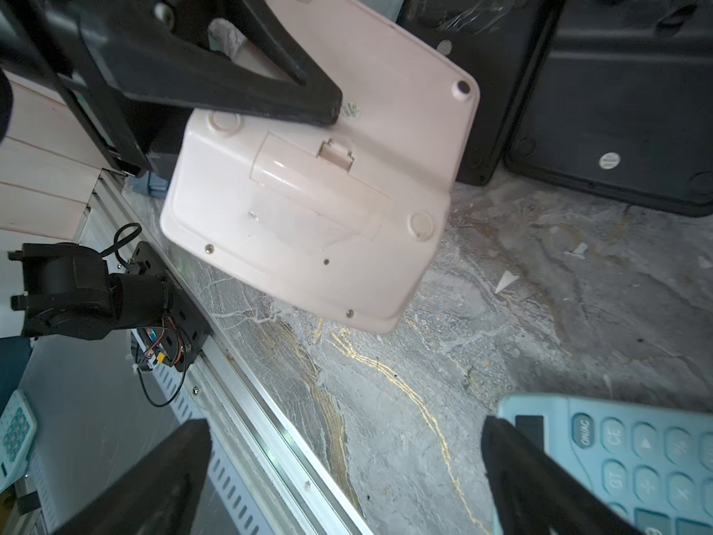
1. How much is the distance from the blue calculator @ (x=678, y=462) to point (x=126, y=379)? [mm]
Close to 587 mm.
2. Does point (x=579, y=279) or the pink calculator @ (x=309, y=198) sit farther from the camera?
Point (x=579, y=279) is further.
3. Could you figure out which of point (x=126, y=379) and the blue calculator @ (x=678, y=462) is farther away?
Probably point (x=126, y=379).
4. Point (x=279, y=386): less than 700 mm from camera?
Yes.
